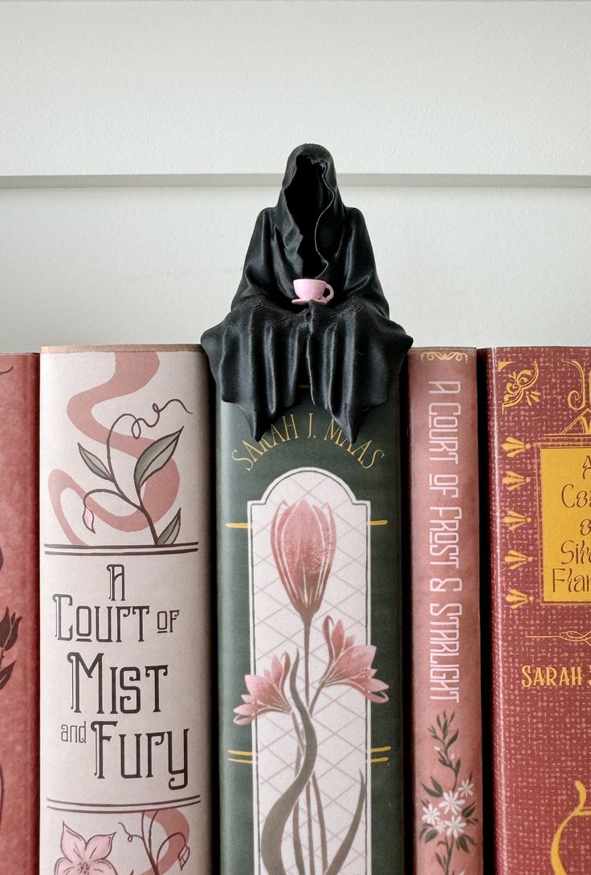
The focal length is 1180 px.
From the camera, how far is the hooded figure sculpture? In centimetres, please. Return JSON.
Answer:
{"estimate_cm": 31.8}
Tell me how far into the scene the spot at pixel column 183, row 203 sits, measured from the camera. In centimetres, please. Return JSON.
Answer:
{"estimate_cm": 41.7}
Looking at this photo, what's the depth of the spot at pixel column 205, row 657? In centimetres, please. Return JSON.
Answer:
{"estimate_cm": 33.2}
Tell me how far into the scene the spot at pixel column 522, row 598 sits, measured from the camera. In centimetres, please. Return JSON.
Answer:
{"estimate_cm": 32.4}
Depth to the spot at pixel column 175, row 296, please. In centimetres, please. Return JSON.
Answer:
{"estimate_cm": 41.8}
